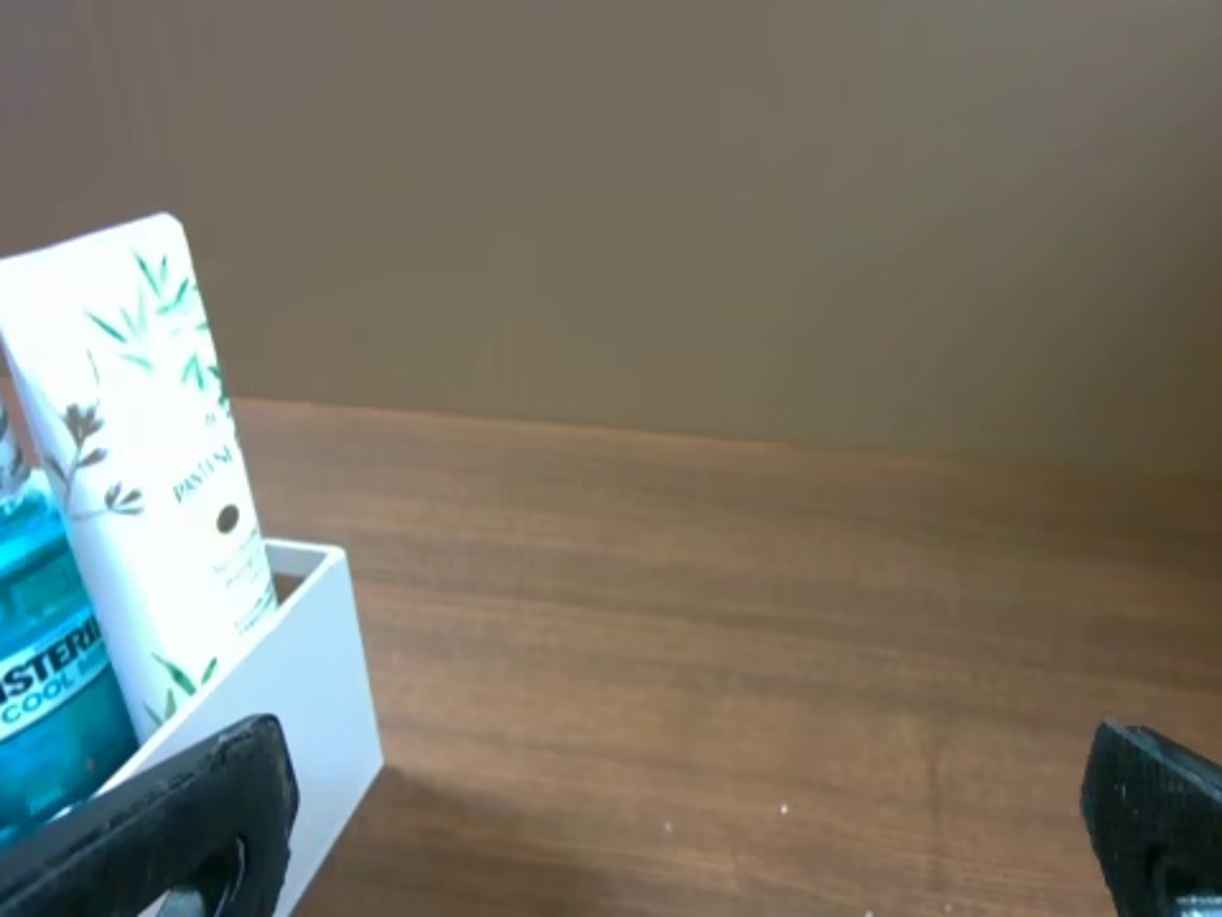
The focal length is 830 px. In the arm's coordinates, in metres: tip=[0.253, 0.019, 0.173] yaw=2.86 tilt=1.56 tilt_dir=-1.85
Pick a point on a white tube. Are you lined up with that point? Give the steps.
White tube: pixel (92, 301)
Going straight down, the gripper lands: below the image
Gap right in the image ≈ -0.157 m
Gap up in the image ≈ 0.130 m
Image right, in the arm's axes = (cos(yaw), sin(yaw)) = (cos(2.86), sin(2.86)) = (-0.961, 0.278)
Image up, in the arm's axes = (-sin(yaw), cos(yaw)) = (-0.278, -0.961)
Move = gap right · image right + gap up · image up = -0.157 · (-0.961, 0.278) + 0.130 · (-0.278, -0.961) = (0.115, -0.169) m
Target = tip + move = (0.253, 0.019) + (0.115, -0.169) = (0.368, -0.150) m
Length of the move = √(0.115² + (-0.169)²) = 0.204 m
Lined up (within 0.02 m)? 0.204 ≥ 0.02, so no
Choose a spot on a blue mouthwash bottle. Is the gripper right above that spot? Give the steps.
Blue mouthwash bottle: pixel (19, 737)
Going straight down, the gripper lands: below the image
Gap right in the image ≈ -0.197 m
Gap up in the image ≈ 0.108 m
Image right, in the arm's axes = (cos(yaw), sin(yaw)) = (cos(2.86), sin(2.86)) = (-0.961, 0.278)
Image up, in the arm's axes = (-sin(yaw), cos(yaw)) = (-0.278, -0.961)
Move = gap right · image right + gap up · image up = -0.197 · (-0.961, 0.278) + 0.108 · (-0.278, -0.961) = (0.159, -0.159) m
Target = tip + move = (0.253, 0.019) + (0.159, -0.159) = (0.412, -0.140) m
Length of the move = √(0.159² + (-0.159)²) = 0.225 m
Lined up (within 0.02 m)? 0.225 ≥ 0.02, so no
